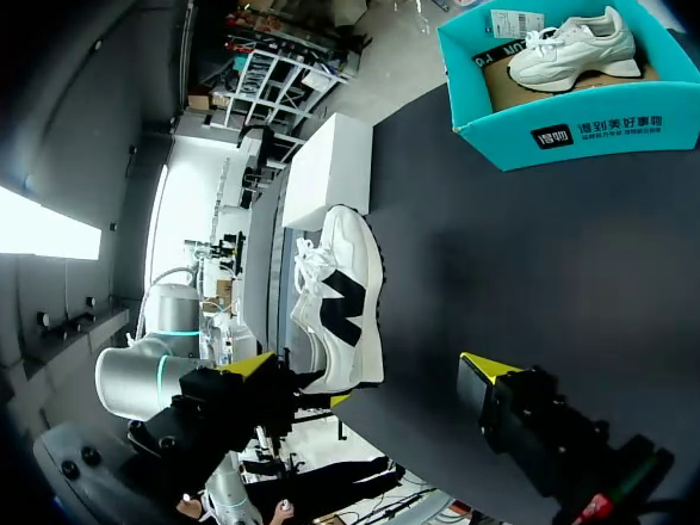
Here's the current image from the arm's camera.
whether the spot at (302, 260) is farther from the viewer than the spot at (218, 292) Answer: nope
Work out how far the spot at (476, 117) is from the spot at (518, 168). Reply in plain English. Answer: Roughly 0.4 feet in a straight line.
How far into the scene is the spot at (376, 112), counting from the camera? Reply in plain English. Answer: Roughly 7.0 feet.
Report the point-to-point distance between the spot at (174, 254) and the spot at (376, 112). Reply in plain English. Answer: It comes to 13.6 feet.
How far are the spot at (218, 292) and the spot at (282, 195) from each other? Reply in plain English. Answer: Just about 10.8 feet.
What is the distance between the camera and the spot at (174, 254)? Reply in plain English. Answer: Estimated at 12.7 feet.
Give the depth of the spot at (476, 117) relative to the camera. Reply in plain English. Answer: 1.0 feet or so.
